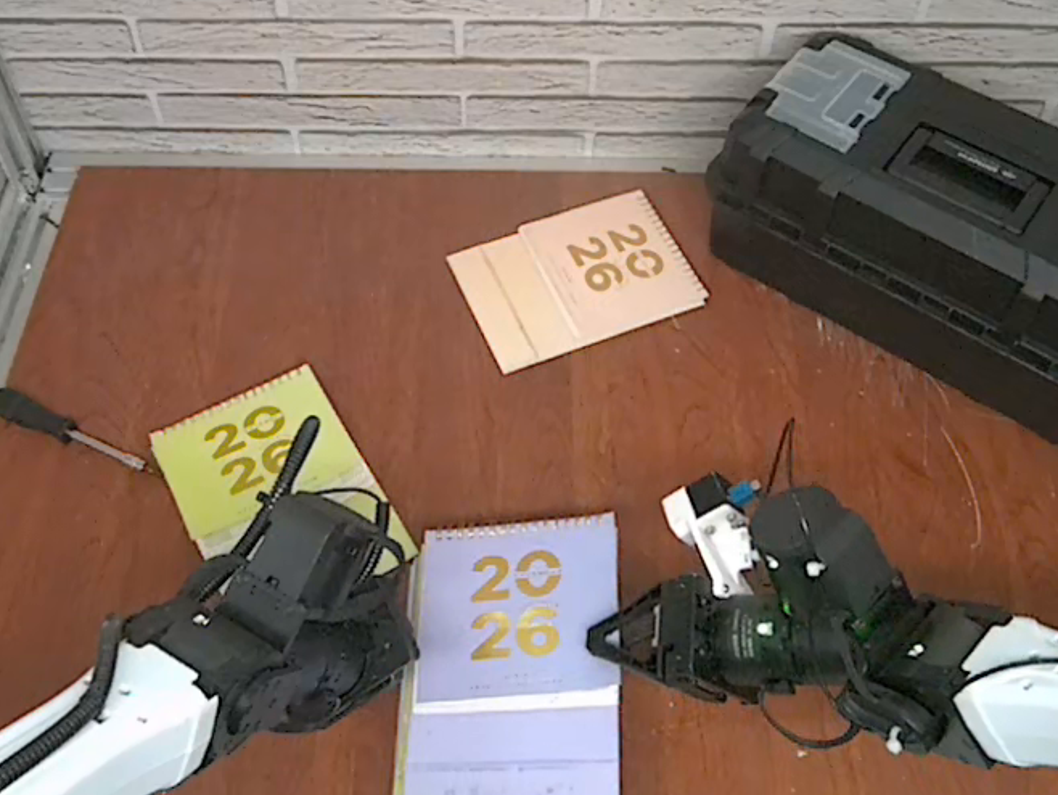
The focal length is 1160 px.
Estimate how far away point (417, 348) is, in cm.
109.2
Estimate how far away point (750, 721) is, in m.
0.872
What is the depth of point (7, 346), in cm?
110.1
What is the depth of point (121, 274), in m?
1.145
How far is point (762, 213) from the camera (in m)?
1.047
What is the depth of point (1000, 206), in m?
0.968
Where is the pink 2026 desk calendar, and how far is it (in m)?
(534, 290), 1.121 m
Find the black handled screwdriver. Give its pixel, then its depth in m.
(44, 419), 1.031 m
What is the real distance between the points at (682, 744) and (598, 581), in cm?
13.3
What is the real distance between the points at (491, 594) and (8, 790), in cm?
42.3
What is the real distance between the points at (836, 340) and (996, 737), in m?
0.521
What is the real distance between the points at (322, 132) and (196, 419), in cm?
36.4
